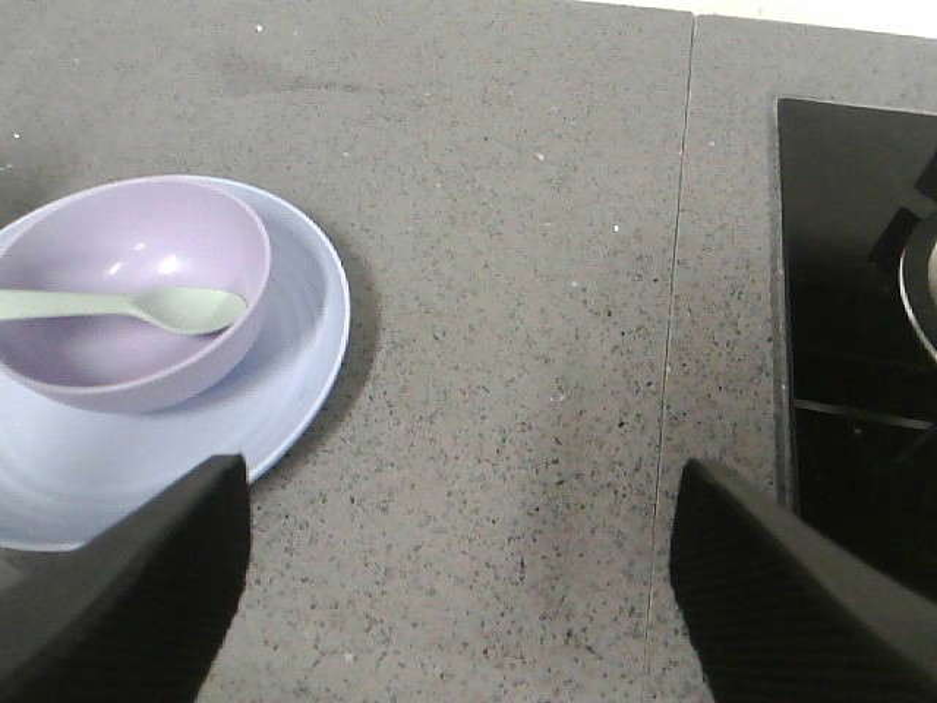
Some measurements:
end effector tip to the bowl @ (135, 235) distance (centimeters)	35.4
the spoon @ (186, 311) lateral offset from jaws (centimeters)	14.8 to the left
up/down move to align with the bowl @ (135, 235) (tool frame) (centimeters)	2.7 down
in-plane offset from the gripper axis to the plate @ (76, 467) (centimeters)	18.4 to the left, then 11.4 down
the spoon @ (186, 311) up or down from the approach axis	down
